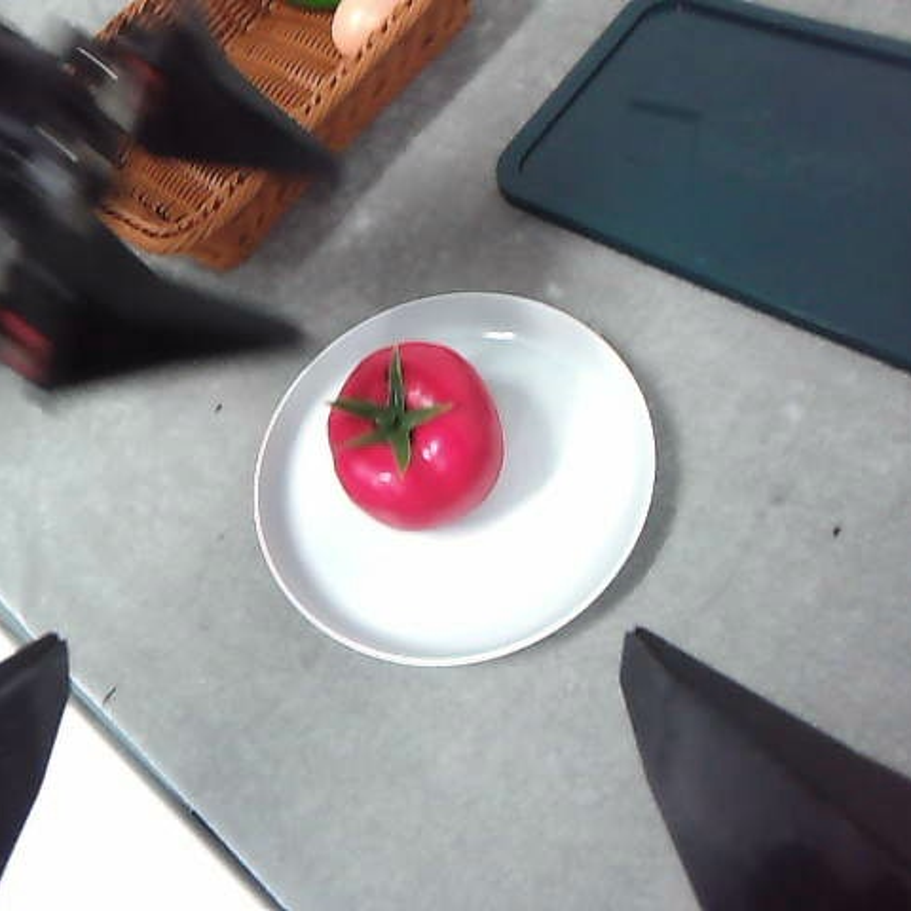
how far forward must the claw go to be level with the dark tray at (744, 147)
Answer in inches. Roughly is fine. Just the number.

14

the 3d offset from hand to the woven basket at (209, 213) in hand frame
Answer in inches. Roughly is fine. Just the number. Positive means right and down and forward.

[-3, -1, +14]

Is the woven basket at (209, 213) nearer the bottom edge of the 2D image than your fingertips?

no

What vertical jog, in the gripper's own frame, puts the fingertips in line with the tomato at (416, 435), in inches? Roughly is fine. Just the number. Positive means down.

+2

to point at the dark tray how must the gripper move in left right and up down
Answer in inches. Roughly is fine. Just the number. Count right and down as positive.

[+8, -2]

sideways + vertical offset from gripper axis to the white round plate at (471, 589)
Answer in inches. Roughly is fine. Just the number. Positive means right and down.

[+2, +5]

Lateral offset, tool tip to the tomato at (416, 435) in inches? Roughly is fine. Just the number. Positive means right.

+1

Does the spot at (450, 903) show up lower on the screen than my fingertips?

yes

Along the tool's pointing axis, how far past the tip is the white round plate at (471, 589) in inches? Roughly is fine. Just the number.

9

